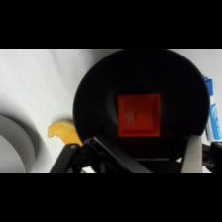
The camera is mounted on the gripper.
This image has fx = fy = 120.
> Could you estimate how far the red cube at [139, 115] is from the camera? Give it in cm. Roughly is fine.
It's 17 centimetres away.
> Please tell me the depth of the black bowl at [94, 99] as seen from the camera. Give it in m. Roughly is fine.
Close to 0.18 metres.
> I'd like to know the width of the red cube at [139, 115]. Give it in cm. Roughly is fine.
About 6 centimetres, judging by the image.
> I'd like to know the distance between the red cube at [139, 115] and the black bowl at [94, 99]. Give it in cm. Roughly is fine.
I get 7 centimetres.
